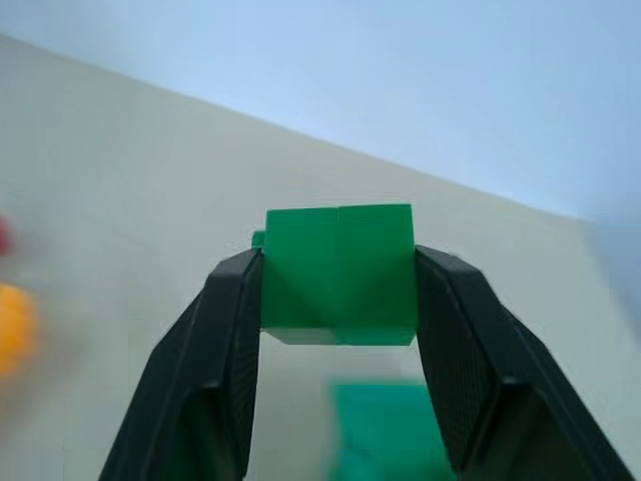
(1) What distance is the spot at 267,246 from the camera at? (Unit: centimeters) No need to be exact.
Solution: 10cm
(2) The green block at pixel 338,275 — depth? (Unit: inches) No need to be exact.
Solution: 4in
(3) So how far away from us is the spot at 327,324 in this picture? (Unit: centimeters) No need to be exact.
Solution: 9cm
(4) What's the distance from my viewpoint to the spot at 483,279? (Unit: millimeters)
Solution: 73mm
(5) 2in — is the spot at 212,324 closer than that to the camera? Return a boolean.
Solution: false
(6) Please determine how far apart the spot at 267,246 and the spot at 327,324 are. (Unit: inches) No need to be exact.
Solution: 1in
